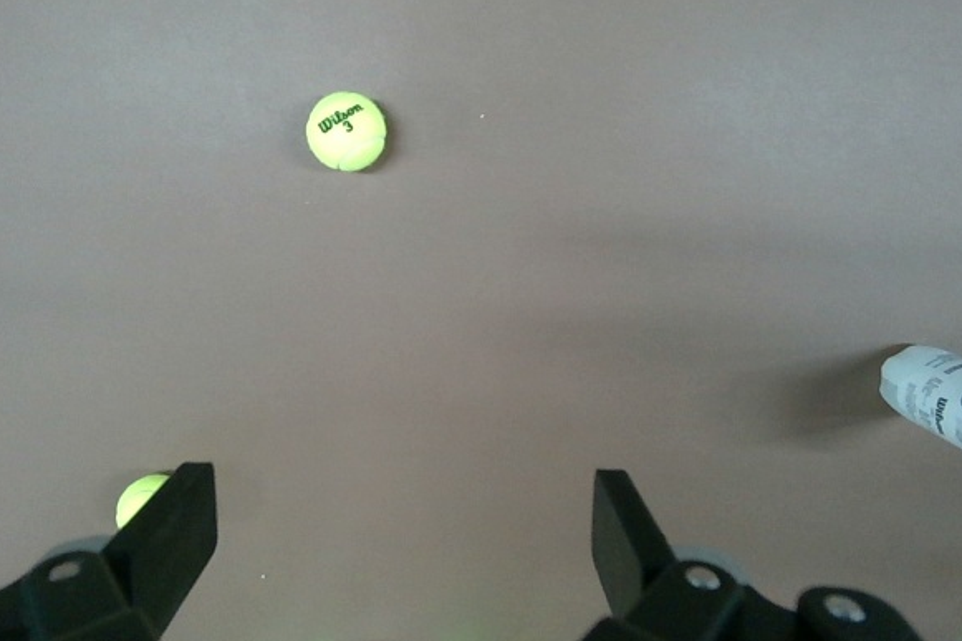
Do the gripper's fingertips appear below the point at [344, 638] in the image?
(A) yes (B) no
B
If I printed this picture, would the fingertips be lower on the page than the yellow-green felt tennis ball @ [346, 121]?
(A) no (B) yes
B
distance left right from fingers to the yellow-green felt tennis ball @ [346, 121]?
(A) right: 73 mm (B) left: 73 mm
B
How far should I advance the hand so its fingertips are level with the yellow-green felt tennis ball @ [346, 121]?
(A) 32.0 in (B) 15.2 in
B
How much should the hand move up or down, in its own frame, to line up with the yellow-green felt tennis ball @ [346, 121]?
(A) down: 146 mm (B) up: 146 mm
B
